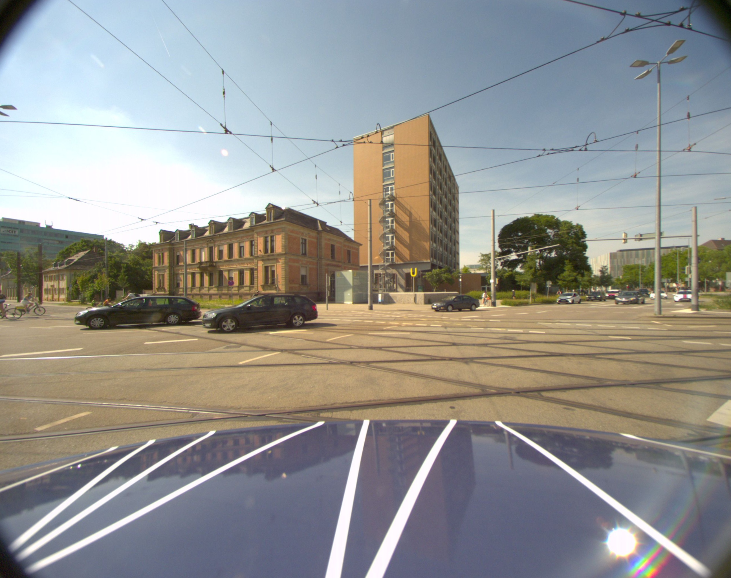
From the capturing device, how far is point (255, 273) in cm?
3820

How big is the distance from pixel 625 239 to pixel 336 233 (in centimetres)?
3415

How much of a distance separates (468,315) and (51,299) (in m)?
98.7

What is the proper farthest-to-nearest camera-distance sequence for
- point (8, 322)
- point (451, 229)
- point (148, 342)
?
point (451, 229) → point (8, 322) → point (148, 342)

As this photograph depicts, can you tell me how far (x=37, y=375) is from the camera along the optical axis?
210 inches

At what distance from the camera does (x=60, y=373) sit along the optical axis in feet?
18.0

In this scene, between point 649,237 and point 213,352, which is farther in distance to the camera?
point 649,237

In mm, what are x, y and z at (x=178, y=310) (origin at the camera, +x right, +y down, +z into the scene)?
(-9035, 915, 12323)

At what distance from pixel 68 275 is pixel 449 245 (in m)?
93.9

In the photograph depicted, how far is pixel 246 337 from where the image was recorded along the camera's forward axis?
9.45 meters

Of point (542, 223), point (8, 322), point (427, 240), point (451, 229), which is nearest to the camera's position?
point (8, 322)

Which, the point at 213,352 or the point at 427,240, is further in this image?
the point at 427,240

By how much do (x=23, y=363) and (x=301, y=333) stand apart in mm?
7082

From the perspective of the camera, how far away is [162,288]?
4903cm

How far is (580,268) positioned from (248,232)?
68008 millimetres

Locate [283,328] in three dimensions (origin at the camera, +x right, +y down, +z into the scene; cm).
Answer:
(-376, 167, 1162)

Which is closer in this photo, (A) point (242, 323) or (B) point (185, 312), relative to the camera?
(A) point (242, 323)

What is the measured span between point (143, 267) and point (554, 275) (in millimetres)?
89523

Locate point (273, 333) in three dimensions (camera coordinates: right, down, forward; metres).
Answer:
(-3.82, 1.68, 10.46)

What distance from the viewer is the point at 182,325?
43.0ft

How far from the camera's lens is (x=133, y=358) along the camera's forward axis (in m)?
6.63

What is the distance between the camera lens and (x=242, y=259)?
128 feet

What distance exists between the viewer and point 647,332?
9.91 m
